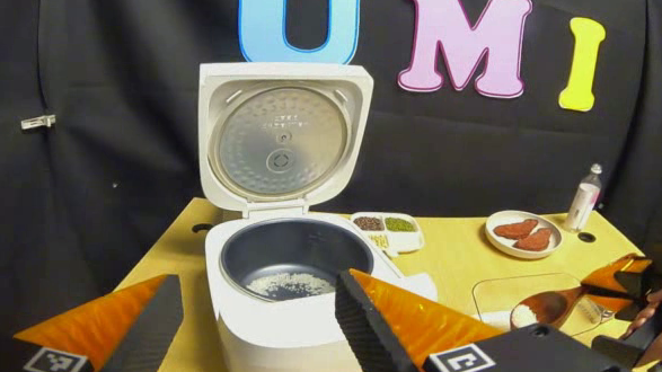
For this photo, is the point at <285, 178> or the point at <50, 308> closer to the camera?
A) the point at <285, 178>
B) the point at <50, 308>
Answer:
A
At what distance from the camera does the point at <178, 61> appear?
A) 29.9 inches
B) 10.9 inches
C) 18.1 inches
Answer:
A
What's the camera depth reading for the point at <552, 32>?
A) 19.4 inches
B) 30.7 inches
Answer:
B
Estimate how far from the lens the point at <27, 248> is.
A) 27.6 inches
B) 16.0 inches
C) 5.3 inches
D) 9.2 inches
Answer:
A
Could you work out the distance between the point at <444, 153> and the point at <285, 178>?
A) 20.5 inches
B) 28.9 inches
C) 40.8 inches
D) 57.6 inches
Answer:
A
